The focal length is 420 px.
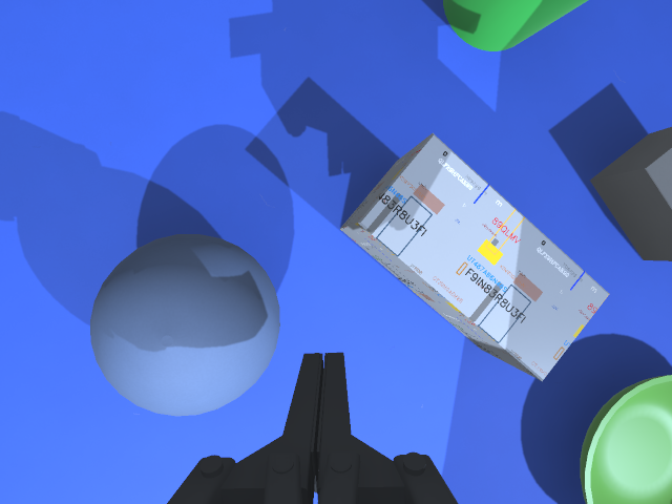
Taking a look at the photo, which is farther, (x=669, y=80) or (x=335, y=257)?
(x=669, y=80)

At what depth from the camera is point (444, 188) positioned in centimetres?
16.1

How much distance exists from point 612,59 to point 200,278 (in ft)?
0.796

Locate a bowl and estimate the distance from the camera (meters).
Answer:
(630, 447), 0.227 meters

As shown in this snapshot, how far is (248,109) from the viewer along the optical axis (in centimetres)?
20.5

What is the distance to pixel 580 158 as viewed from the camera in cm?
22.6

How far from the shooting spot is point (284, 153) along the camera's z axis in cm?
20.8

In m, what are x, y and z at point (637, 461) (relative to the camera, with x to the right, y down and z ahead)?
(0.164, 0.114, 0.228)

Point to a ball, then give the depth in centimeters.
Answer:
(185, 324), 13.5 centimeters

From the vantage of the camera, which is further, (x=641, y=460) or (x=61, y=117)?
(x=641, y=460)

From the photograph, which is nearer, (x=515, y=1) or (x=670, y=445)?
(x=515, y=1)

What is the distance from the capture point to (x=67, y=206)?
196mm

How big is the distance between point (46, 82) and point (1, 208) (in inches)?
2.43

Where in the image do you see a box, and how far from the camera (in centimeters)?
(475, 258), 16.3 centimeters

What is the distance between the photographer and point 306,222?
209mm

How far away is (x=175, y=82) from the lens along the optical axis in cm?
20.1

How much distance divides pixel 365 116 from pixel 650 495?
0.839 ft

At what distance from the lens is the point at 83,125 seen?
7.74 inches

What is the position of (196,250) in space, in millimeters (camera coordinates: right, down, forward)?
(-50, -1, 150)

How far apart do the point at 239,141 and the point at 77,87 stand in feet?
0.255
